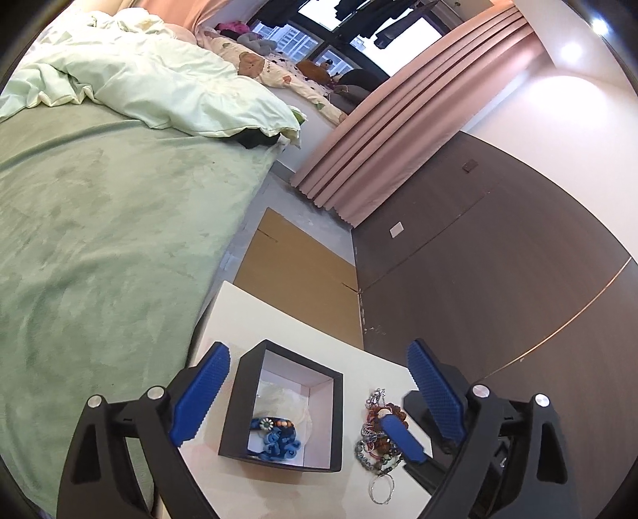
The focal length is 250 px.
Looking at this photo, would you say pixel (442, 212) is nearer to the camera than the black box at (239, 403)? no
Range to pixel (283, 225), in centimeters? Estimated at 136 centimeters.
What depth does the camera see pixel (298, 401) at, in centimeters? It's 27 centimeters away.
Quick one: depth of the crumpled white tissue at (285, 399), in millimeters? The camera is 260 millimeters from the crumpled white tissue at (285, 399).
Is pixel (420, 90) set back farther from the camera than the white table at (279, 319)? yes
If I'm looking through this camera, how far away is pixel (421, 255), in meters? About 1.18 meters.
